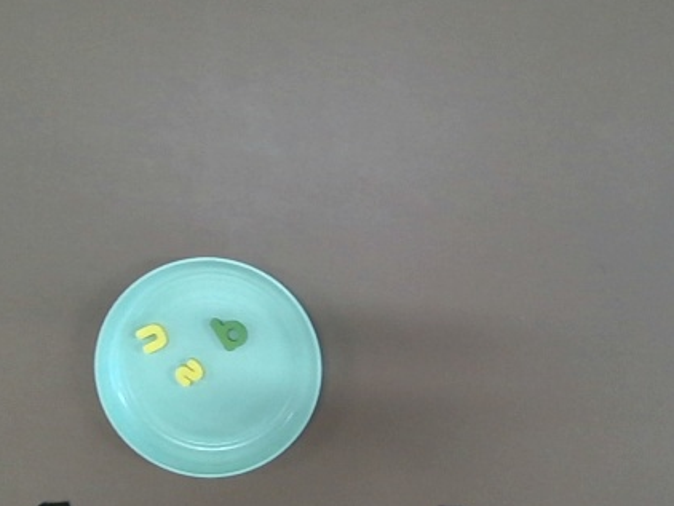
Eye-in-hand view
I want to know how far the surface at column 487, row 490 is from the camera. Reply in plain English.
It's roughly 57.7 cm from the lens.
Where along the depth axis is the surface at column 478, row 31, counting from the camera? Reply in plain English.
I'd say 55.3 cm.
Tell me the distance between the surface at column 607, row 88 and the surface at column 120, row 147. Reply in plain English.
Approximately 42.9 cm.
